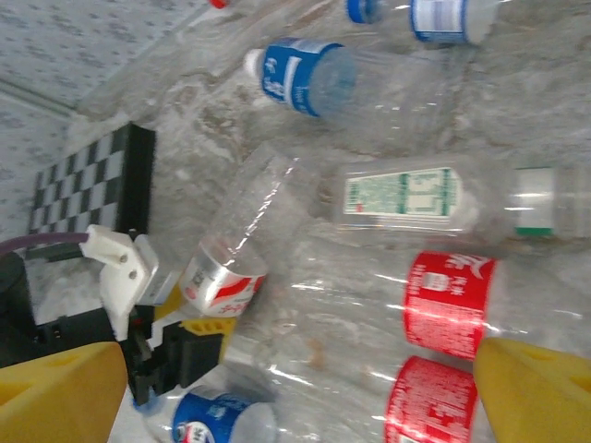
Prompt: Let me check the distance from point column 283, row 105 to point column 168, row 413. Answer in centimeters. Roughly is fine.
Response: 38

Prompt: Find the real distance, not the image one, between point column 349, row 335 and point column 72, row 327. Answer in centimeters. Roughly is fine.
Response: 22

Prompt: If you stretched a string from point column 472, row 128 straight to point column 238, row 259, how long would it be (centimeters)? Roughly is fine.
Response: 21

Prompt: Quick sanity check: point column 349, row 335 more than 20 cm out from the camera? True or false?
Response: True

